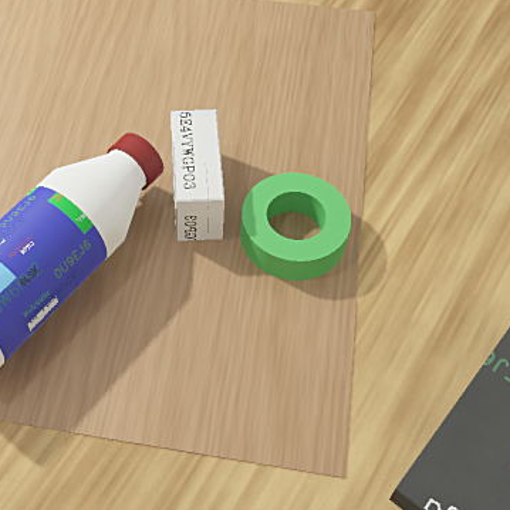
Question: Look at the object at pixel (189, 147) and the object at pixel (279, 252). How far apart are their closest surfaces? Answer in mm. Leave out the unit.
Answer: 10

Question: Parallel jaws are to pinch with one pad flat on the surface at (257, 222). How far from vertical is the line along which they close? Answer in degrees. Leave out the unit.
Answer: 0

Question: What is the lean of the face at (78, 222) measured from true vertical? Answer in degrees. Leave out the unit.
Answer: 56

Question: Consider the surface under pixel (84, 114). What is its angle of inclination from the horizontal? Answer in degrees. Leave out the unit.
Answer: 0

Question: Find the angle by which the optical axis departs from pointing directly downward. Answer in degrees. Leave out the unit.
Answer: 33

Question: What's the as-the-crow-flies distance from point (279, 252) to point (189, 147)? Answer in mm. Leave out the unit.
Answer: 75

